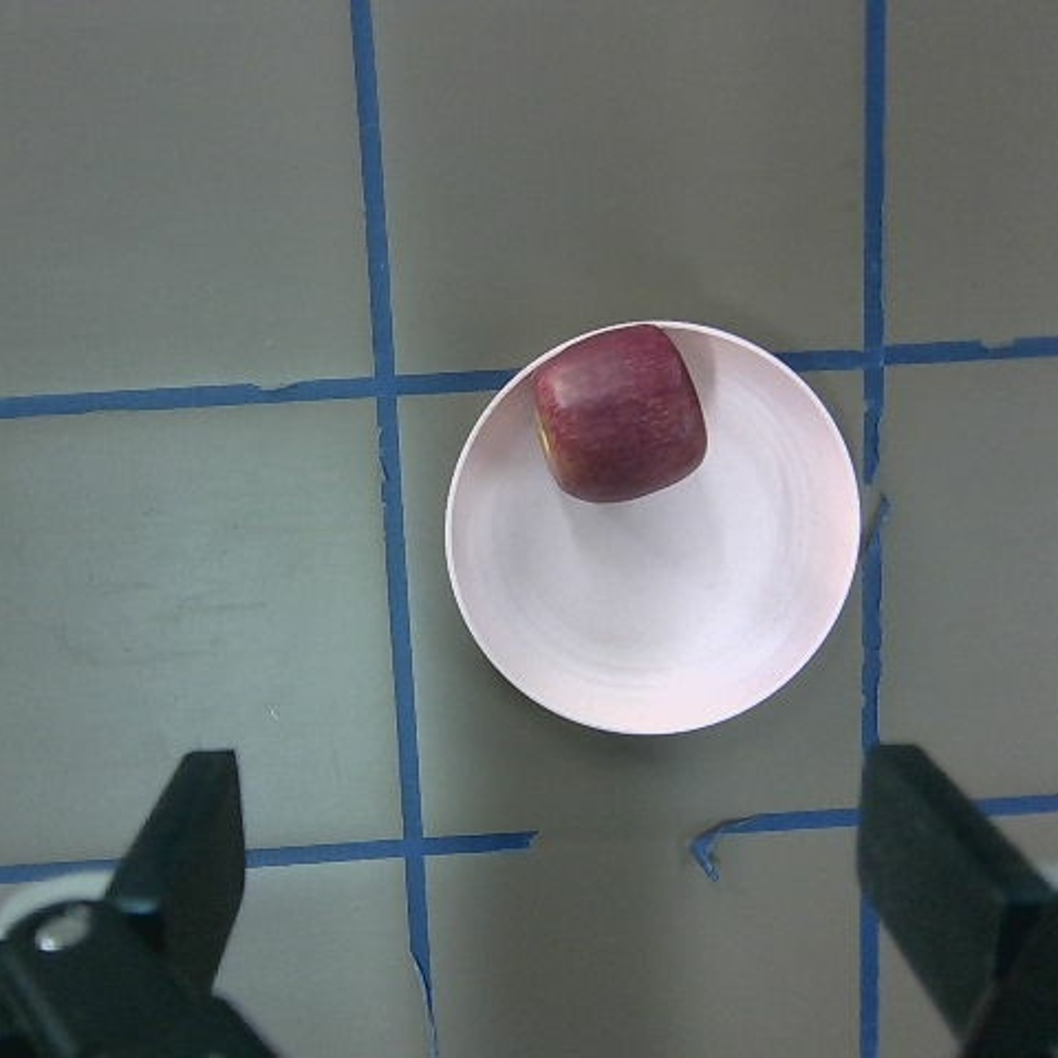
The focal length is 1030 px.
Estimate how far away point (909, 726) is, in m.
0.533
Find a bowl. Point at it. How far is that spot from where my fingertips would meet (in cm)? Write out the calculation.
Where the fingertips would meet: pixel (548, 775), depth: about 15.9 cm
Bowl: pixel (655, 616), depth: about 51.5 cm
Forward = object depth - fingertip depth = 51.5 - 15.9 = 35.6 cm
Right of the fingertips: about 7.9 cm
Down from the fingertips: about 0.7 cm
Distance = sqrt(forward^2 + right^2 + down^2) = sqrt(35.6^2 + 7.9^2 + 0.7^2) = 36.5 cm
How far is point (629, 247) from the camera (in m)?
0.494
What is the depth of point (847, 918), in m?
0.547
